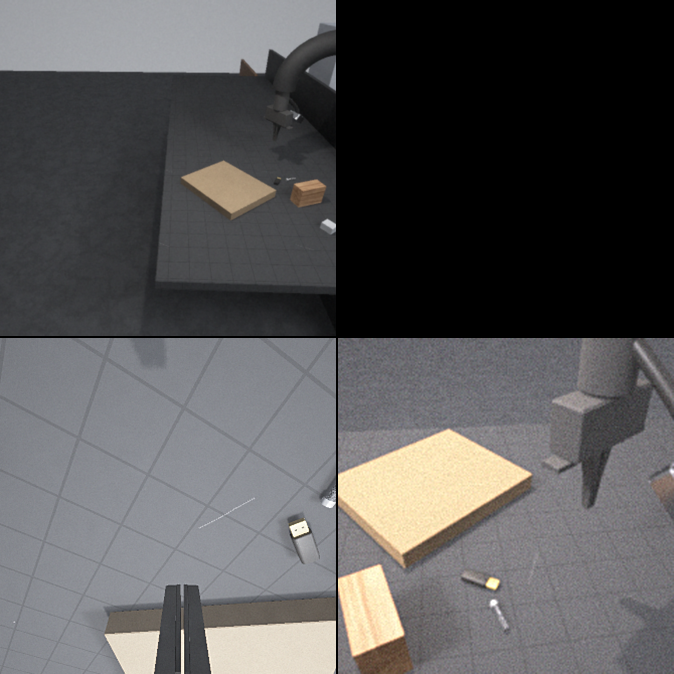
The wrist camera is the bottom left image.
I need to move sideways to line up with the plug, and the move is four inches right.
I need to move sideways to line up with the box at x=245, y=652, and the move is three inches right.
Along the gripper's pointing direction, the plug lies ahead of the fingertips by four inches.
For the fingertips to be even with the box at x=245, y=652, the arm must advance three inches.
